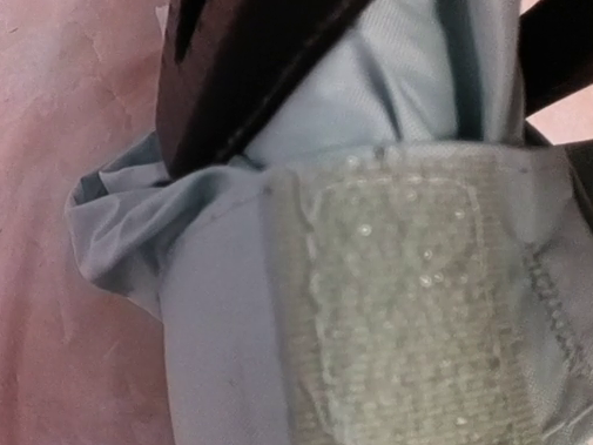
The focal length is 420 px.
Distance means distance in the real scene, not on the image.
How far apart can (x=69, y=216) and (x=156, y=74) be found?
48 mm

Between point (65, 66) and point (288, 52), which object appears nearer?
point (288, 52)

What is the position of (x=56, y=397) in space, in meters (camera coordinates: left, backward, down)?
(0.072, -0.102, 0.052)

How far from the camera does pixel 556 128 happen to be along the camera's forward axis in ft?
0.357

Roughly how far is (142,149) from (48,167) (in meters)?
0.033

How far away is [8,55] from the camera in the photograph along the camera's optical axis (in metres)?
0.117

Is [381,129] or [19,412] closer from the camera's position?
[381,129]

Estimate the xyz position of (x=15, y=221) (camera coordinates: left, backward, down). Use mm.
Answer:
(88, -109, 0)

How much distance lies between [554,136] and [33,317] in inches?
6.59

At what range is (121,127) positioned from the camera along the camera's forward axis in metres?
0.112

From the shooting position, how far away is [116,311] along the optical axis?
105mm

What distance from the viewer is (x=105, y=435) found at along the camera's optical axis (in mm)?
101

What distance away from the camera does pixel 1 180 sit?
111 millimetres

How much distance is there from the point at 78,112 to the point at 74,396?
8.4 centimetres

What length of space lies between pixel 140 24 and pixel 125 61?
0.014m

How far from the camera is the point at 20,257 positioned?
108 mm

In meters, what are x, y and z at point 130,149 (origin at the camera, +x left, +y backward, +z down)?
(0.047, -0.110, -0.020)

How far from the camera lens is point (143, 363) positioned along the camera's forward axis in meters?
0.103

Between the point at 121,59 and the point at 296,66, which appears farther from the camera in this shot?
the point at 121,59

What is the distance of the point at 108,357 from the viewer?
10.4cm
